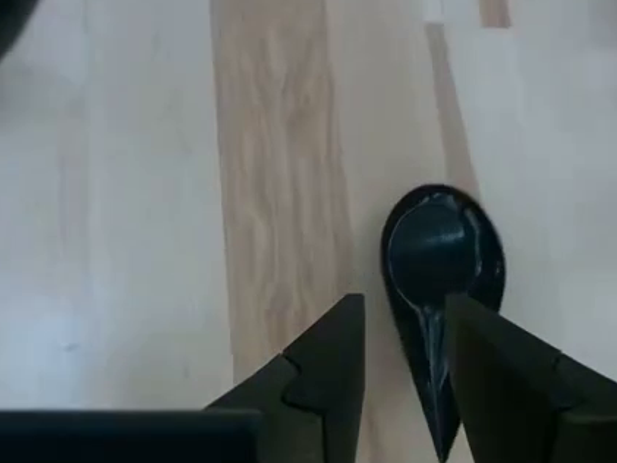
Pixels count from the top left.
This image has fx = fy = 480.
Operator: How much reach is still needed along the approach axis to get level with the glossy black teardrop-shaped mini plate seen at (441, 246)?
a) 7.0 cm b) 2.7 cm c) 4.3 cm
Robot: a
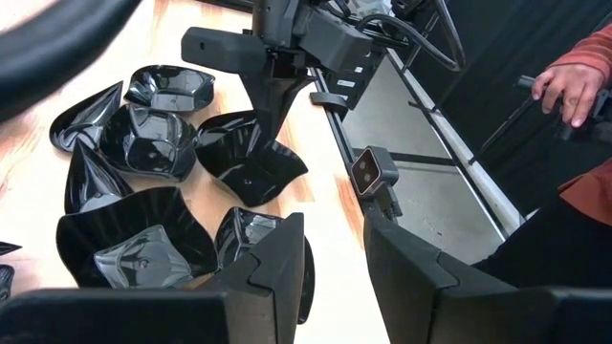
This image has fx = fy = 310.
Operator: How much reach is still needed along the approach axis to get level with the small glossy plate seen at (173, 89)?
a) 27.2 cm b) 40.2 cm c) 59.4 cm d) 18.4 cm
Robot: a
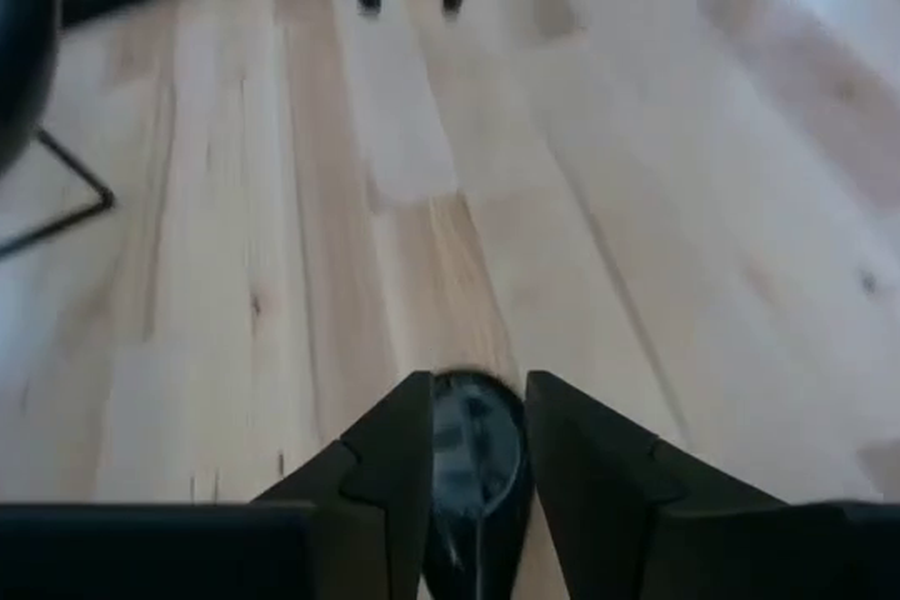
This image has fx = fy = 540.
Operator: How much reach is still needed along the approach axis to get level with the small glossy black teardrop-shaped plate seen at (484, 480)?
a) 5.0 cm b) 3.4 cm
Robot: a
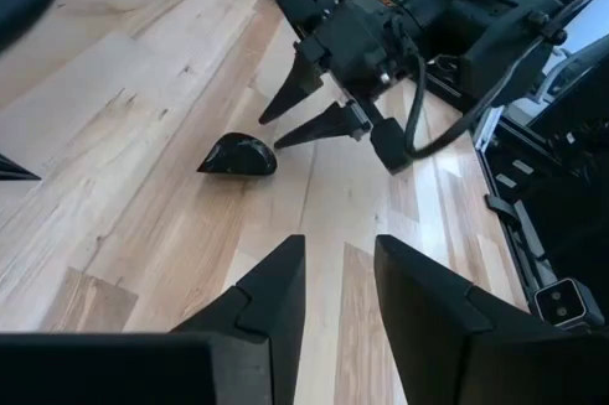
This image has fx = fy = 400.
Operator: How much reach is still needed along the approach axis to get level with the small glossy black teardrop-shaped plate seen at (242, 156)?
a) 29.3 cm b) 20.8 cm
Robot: b
